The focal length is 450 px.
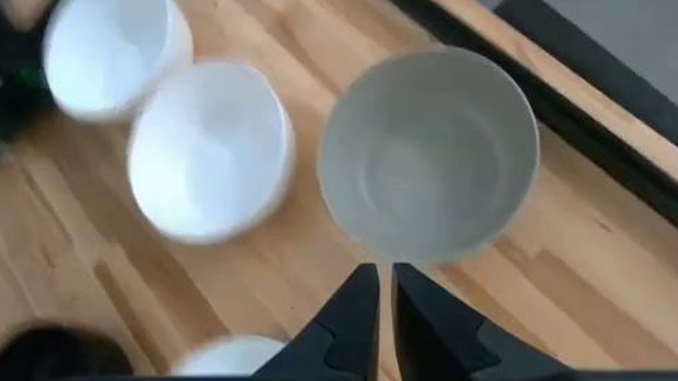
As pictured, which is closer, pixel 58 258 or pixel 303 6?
pixel 303 6

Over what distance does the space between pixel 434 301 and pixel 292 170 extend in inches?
13.14

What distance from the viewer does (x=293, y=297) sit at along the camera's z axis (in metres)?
0.404

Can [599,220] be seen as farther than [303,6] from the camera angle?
No

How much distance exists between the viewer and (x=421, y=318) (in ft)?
0.247

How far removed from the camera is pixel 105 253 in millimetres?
486

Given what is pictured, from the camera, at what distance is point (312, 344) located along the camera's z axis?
6.5 cm

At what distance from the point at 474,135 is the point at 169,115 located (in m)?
0.284

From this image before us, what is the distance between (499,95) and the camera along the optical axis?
1.119ft

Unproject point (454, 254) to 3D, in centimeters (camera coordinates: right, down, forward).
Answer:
(9.1, 5.0, 34.9)

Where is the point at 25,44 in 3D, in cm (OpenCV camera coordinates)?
(-37.8, -17.5, 54.7)

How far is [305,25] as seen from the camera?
0.456 meters

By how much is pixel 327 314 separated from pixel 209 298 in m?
0.386

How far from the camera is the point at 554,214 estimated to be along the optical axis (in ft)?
1.136

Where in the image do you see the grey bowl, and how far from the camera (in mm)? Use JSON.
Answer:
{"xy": [427, 149], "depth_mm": 388}

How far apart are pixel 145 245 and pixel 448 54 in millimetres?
351

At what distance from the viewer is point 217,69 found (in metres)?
0.408

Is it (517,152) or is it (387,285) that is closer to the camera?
(387,285)
